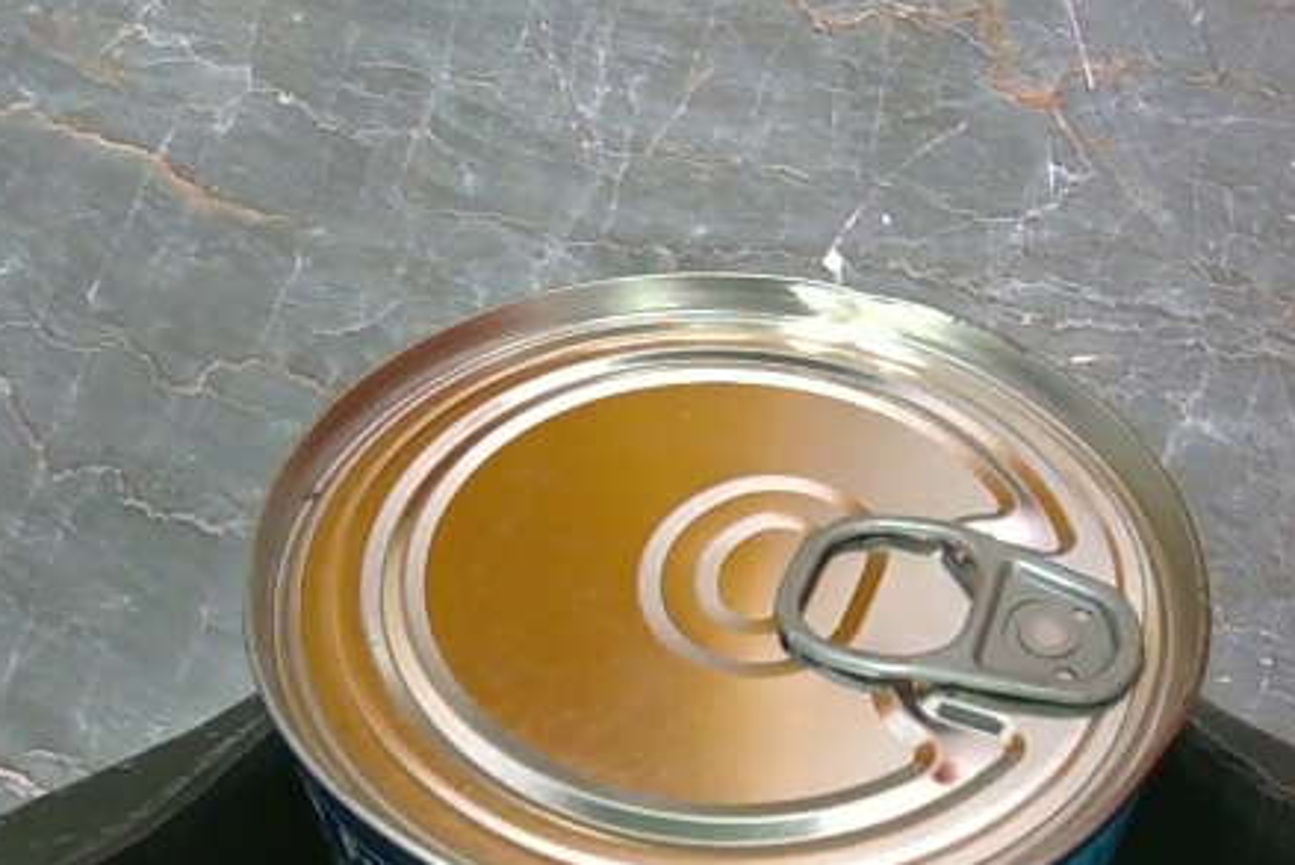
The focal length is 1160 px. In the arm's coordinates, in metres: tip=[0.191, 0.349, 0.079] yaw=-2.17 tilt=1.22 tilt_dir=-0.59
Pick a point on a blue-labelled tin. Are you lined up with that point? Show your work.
Blue-labelled tin: at (733, 636)
Going straight down, the gripper lands at: (722, 673)
Gap right in the image ≈ 0.001 m
Gap up in the image ≈ -0.007 m, after correcting for the viewing angle (in raw pixels, the point is above the landing spot)
Image right, in the arm's axes = (cos(yaw), sin(yaw)) = (cos(-2.17), sin(-2.17)) = (-0.564, -0.826)
Image up, in the arm's axes = (-sin(yaw), cos(yaw)) = (0.826, -0.564)
Move = gap right × image right + gap up × image up = 0.001 × (-0.564, -0.826) + (-0.007) × (0.826, -0.564) = (-0.006, 0.003) m
Goal = tip + move = (0.191, 0.349) + (-0.006, 0.003) = (0.185, 0.352) m
Distance to move = √((-0.006)² + 0.003²) = 0.007 m
Lined up (within 0.02 m)? 0.007 < 0.02, so yes
